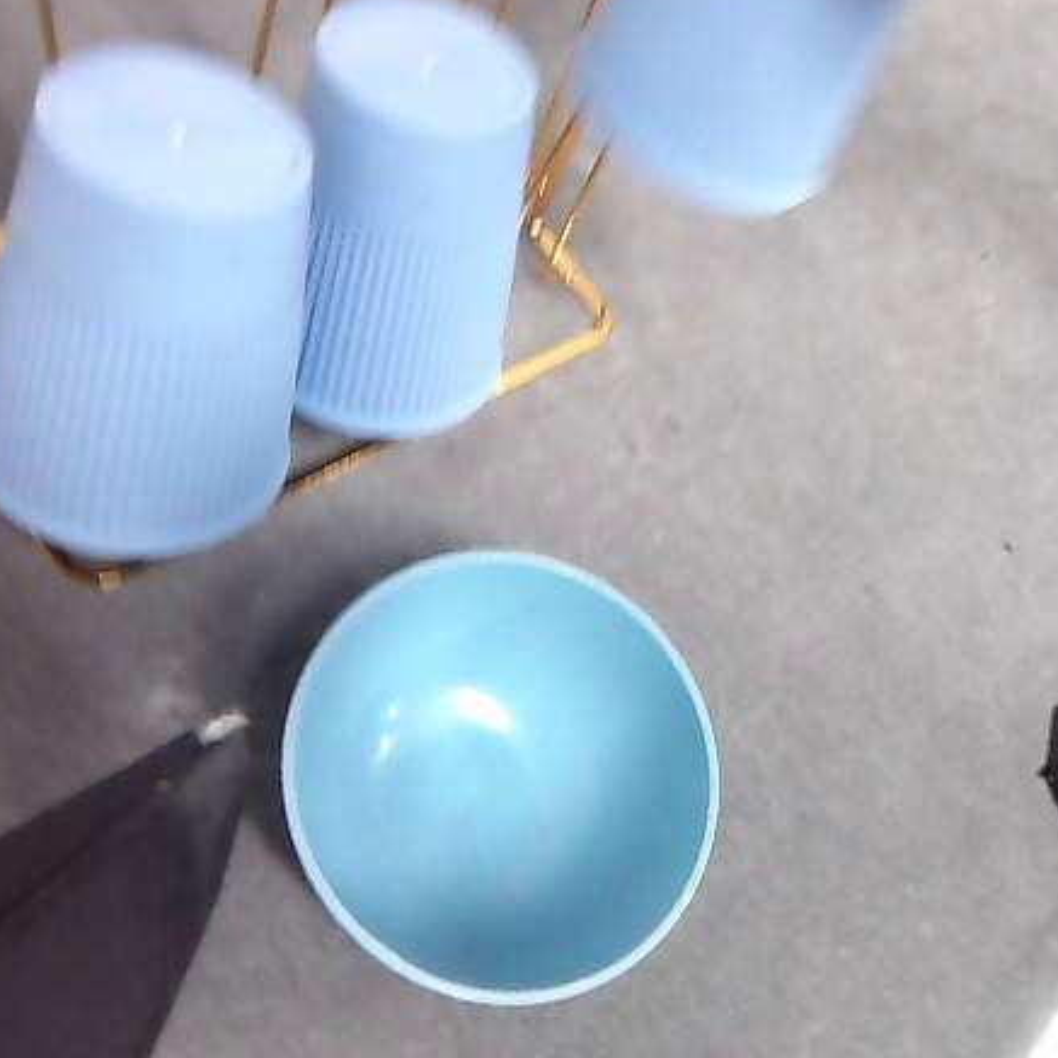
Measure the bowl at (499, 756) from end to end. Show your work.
Physical span ≈ 12.0 cm
Opposite edges: (501, 553), (501, 1003)
Span in pixels = 1003 - 553 = 450 px
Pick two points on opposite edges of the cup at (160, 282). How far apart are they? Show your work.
Physical span ≈ 12.7 cm
Opposite edges: (100, 555), (210, 58)
Span in pixels = sqrt((210 - 100)^2 + (555 - 58)^2) = 509 px
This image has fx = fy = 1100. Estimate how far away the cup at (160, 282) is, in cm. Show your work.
Distance from the camera = focal length * physical span / span in pixels = 1100 * 12.7 / 509 = 27.4 cm
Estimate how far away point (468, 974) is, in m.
0.27
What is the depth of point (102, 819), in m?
0.10
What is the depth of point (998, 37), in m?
0.74
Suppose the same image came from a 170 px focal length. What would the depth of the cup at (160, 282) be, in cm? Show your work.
Distance from the camera = focal length * physical span / span in pixels = 170 * 12.7 / 509 = 4.2 cm
